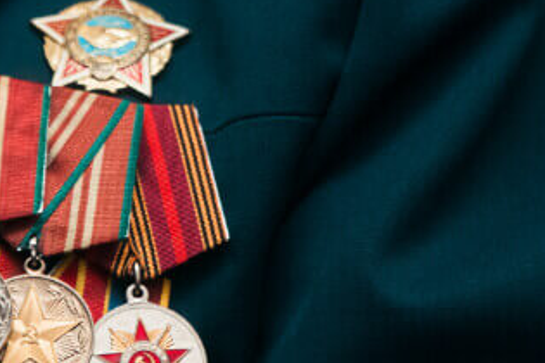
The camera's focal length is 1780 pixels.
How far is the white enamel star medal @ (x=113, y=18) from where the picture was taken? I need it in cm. 47.6
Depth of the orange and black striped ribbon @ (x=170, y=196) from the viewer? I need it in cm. 45.7
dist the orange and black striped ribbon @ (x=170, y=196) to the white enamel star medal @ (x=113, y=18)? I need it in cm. 5.2
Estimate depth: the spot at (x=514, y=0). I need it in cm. 46.5
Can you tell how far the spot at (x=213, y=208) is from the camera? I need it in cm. 45.7
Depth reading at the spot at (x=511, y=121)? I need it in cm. 47.0
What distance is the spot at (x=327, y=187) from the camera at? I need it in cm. 47.2
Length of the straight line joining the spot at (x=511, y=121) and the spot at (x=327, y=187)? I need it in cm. 5.1
